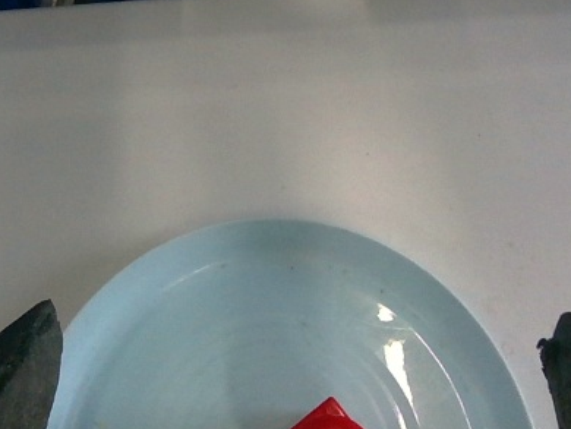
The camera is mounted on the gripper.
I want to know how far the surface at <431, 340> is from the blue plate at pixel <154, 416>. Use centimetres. Straight line: 11.1 centimetres.
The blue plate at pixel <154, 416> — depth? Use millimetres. I'd estimate 222 millimetres.
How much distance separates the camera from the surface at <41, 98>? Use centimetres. Around 30.0 centimetres.
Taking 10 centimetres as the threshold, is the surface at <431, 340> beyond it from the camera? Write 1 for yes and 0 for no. 1
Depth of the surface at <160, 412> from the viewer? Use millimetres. The surface at <160, 412> sits about 223 millimetres away.
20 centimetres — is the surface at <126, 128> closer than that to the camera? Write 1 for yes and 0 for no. 0
